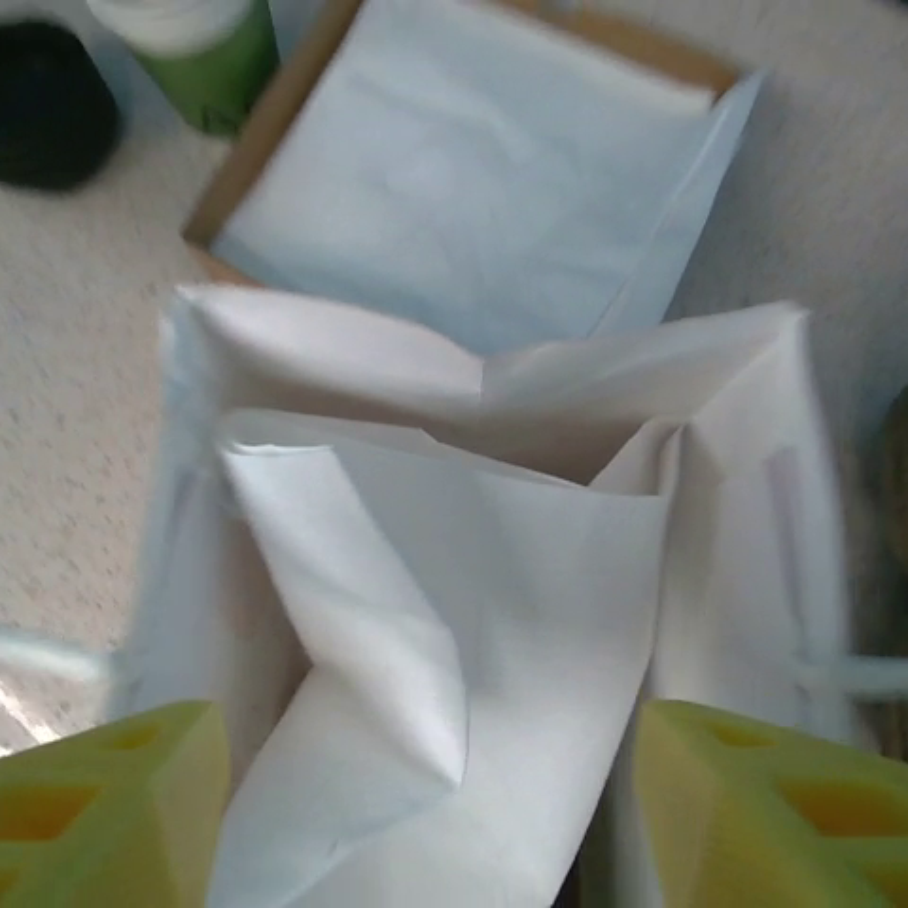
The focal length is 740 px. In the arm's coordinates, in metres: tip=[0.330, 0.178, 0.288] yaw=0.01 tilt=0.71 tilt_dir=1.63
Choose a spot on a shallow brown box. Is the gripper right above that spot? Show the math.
Shallow brown box: pixel (619, 36)
Spot straight below the gripper: (441, 707)
Offset right in the image ≈ 0.094 m
Offset up in the image ≈ 0.326 m
Image right, in the arm's axes = (cos(yaw), sin(yaw)) = (cos(0.01), sin(0.01)) = (1.000, 0.010)
Image up, in the arm's axes = (-sin(yaw), cos(yaw)) = (-0.010, 1.000)
Move = offset right × image right + offset up × image up = 0.094 × (1.000, 0.010) + 0.326 × (-0.010, 1.000) = (0.091, 0.327) m
New position = tip + move = (0.330, 0.178) + (0.091, 0.327) = (0.421, 0.505) m
Length of the move = √(0.091² + 0.327²) = 0.339 m
Lined up (within 0.02 m)? 0.339 ≥ 0.02, so no
